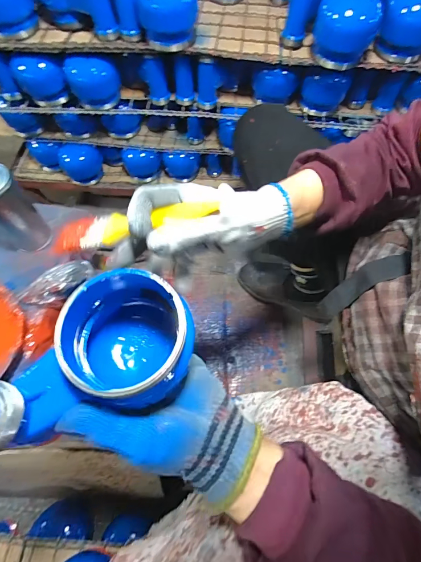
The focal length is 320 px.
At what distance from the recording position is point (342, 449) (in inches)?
13.83

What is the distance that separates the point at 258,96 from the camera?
59.2 centimetres

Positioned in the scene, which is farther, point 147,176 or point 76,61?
point 147,176

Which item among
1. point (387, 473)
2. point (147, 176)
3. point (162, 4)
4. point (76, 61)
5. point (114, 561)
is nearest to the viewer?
point (387, 473)

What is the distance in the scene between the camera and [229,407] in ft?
0.913

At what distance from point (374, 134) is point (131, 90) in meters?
0.514

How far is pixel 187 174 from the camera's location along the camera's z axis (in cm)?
78.5

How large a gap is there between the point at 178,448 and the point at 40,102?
2.260ft

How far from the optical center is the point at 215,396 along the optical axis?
28.3 centimetres

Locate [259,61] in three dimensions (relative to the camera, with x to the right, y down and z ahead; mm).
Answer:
(86, -387, 508)

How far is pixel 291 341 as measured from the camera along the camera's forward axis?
77.7 centimetres

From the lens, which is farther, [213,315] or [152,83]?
[213,315]

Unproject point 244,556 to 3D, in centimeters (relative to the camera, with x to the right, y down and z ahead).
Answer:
(2.7, 20.9, 27.4)

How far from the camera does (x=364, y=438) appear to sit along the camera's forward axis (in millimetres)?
356

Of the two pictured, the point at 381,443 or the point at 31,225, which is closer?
the point at 381,443

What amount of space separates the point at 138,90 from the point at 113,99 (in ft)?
0.221

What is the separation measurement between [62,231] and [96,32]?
353mm

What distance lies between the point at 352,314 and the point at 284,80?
436mm

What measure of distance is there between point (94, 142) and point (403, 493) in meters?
0.820

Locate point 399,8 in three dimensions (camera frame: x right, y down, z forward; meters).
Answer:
(0.290, -0.419, 0.424)

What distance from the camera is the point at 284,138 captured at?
48.4 cm

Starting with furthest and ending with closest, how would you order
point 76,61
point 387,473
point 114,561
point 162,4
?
point 76,61 → point 162,4 → point 114,561 → point 387,473

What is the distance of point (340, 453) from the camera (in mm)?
350
